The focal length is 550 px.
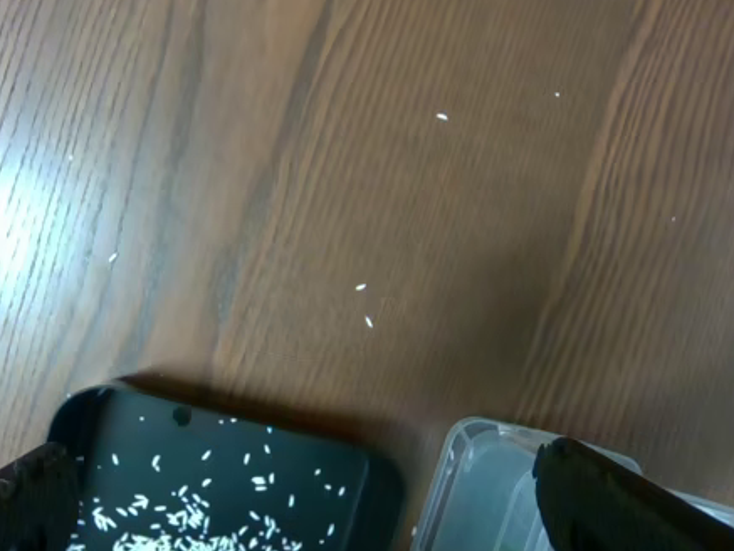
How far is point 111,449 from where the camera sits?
0.290 meters

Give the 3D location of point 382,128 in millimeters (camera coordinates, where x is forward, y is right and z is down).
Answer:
(329, 8, -88)

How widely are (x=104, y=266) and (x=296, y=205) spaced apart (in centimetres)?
11.3

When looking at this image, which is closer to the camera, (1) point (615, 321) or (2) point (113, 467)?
(2) point (113, 467)

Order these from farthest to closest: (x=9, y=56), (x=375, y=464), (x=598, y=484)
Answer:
(x=375, y=464)
(x=9, y=56)
(x=598, y=484)

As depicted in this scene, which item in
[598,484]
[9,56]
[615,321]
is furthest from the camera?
[615,321]

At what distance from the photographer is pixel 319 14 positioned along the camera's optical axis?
31.5cm

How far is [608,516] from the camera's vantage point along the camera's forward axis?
0.079 m

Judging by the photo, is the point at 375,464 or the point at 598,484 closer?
the point at 598,484

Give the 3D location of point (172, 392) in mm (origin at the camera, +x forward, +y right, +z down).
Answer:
(301, -112, 67)

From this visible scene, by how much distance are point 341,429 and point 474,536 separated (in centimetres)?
11.0

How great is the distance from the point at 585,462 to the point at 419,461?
0.897ft

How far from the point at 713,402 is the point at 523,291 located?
16.7cm

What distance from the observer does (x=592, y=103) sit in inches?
14.50

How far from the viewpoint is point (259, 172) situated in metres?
0.310

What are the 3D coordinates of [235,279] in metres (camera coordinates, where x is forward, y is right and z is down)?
(0.309, -0.076, 0.002)

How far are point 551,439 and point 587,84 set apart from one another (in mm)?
229

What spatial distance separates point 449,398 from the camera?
34.9 centimetres

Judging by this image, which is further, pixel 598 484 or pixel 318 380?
pixel 318 380

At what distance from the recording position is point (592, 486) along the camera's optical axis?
0.083m

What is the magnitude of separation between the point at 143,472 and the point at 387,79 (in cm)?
26.9

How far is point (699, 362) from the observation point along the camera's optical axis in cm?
40.1

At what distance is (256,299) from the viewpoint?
1.025 ft
